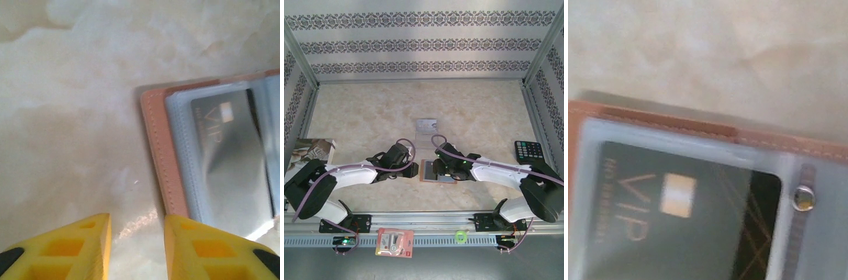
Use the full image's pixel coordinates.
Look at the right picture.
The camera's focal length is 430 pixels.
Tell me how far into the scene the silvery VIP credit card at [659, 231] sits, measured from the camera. 4.8 in
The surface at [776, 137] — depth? 4.7 in
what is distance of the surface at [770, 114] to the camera 4.8 in
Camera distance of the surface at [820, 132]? 4.5 in
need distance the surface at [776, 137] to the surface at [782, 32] 1.2 in
